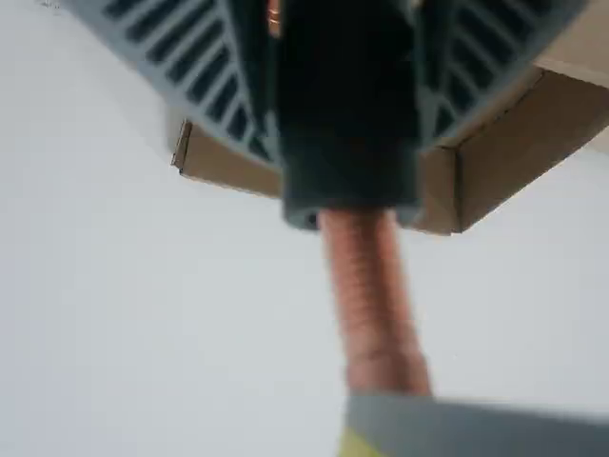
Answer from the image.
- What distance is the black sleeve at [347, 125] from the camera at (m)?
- 0.076 m
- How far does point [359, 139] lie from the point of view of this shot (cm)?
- 7.6 cm
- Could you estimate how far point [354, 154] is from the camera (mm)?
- 76 mm
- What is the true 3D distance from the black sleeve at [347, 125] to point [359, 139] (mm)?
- 3 mm
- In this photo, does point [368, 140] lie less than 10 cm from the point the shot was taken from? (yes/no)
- yes
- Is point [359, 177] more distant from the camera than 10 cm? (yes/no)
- no
